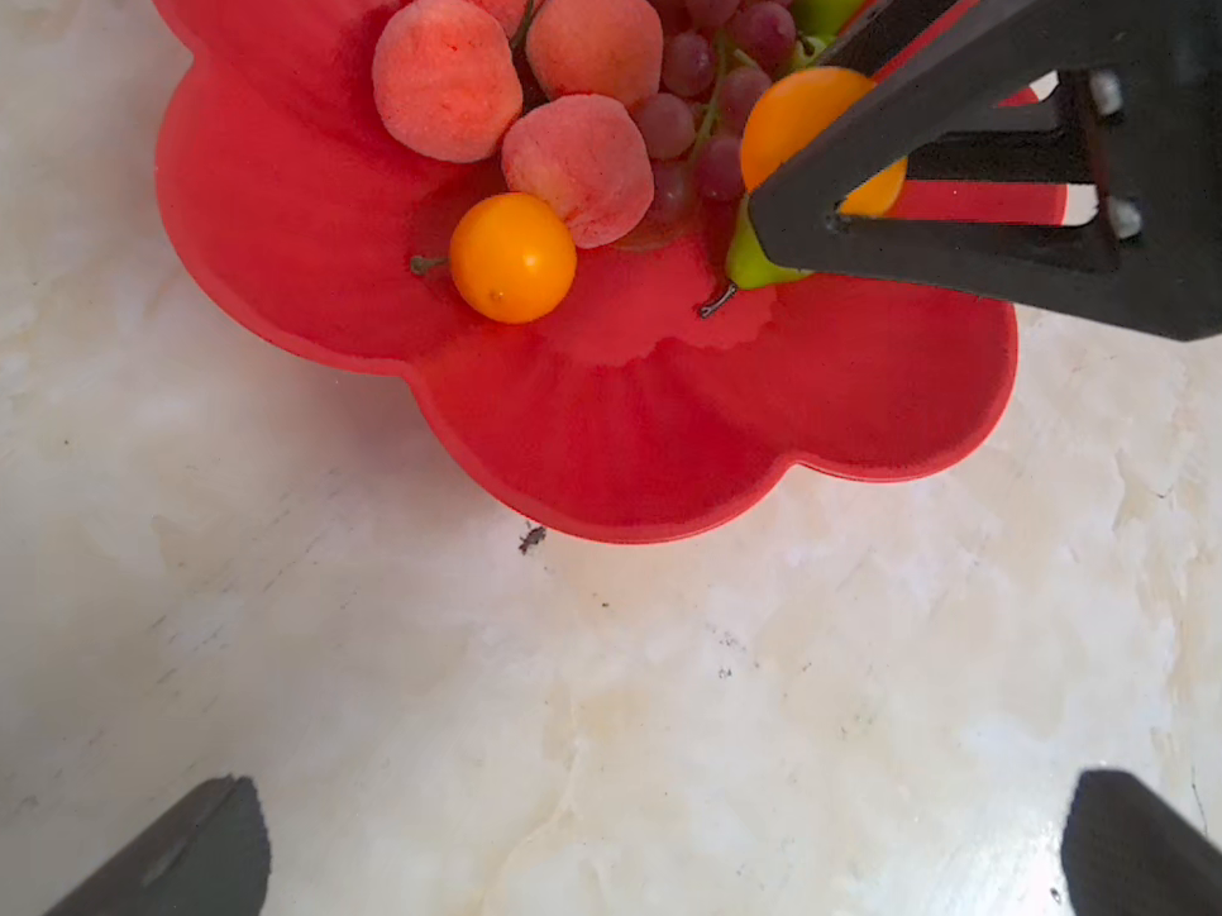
**Question:** To get to the glossy red fruit bowl at column 623, row 416, what vertical direction in the photo does the orange at column 512, row 252 need to move in?
**Answer:** down

**Question:** Is the orange at column 512, row 252 wider than a width of 8 centimetres? Yes or no?
**Answer:** no

